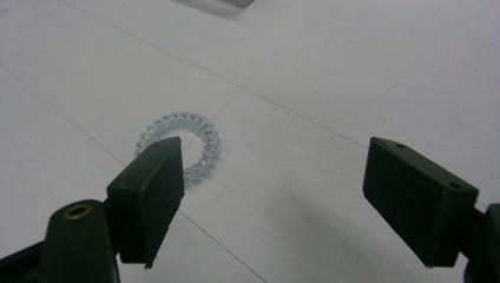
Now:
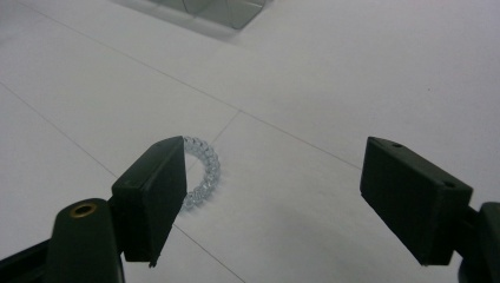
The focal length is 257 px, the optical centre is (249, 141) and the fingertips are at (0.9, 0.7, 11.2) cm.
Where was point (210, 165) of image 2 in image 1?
[209, 141]
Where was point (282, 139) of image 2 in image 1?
[286, 118]
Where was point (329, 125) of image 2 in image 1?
[336, 104]
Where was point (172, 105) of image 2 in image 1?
[172, 81]
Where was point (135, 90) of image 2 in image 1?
[133, 66]
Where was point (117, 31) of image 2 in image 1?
[115, 6]
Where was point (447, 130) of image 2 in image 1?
[462, 112]
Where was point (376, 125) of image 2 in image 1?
[387, 105]
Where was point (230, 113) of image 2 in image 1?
[232, 91]
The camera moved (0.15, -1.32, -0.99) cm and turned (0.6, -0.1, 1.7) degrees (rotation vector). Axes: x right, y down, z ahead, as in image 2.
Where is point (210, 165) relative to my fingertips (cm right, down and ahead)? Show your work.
Match in image 1: (209, 141)
Lens distortion: small
Corrected for the turn = (209, 141) rotated by (-0.6, 0.1, -1.7) degrees = (210, 145)
Shift in y = 145 - 165 = -20 px
Pixels from centre = 145 - 141 = 4 px
Depth = (focal length × move down - pixels from centre × move ahead) / shift = (257 × (-1.32) - 4 × (-0.99)) / (-20) = (-339.24 - (-3.96)) / (-20) = -335.28 / (-20) = 16.8 cm
Right of the camera = (x - centre x) × depth / focal length = (210 - 249) × 16.8 / 257 = -2.5 cm
Down from the camera = (y - centre y) × depth / focal length = (165 - 141) × 16.8 / 257 = 1.6 cm
Offset = (right, down, depth) - fingertips = (-2.5, 1.6, 16.8) - (0.9, 0.7, 11.2) = (-3.4, 0.9, 5.6) cm
Between the fingers? no
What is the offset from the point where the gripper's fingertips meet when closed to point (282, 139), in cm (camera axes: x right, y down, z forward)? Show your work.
Match in image 1: (286, 118)
Lens distortion: small
Corrected for the turn = (286, 118) rotated by (-0.6, 0.1, -1.7) degrees = (286, 120)
Shift in y = 120 - 139 = -19 px
Pixels from centre = 120 - 141 = -21 px
Depth = (focal length × move down - pixels from centre × move ahead) / shift = (257 × (-1.32) - (-21) × (-0.99)) / (-19) = (-339.24 - 20.79) / (-19) = -360.03 / (-19) = 18.9 cm
Right of the camera = (x - centre x) × depth / focal length = (282 - 249) × 18.9 / 257 = 2.4 cm
Down from the camera = (y - centre y) × depth / focal length = (139 - 141) × 18.9 / 257 = -0.1 cm
Offset = (right, down, depth) - fingertips = (2.4, -0.1, 18.9) - (0.9, 0.7, 11.2) = (1.5, -0.8, 7.7) cm
Between the fingers? no
